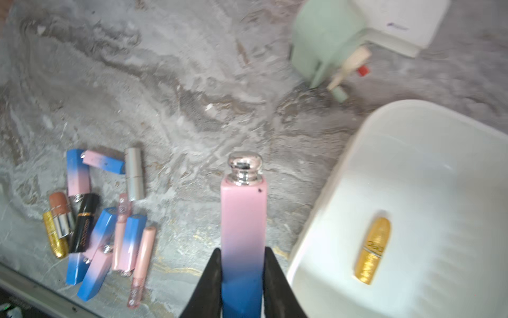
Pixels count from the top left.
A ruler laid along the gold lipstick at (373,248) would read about 78mm.
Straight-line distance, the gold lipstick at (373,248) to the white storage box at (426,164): 120mm.
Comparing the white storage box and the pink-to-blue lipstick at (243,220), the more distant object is the white storage box.
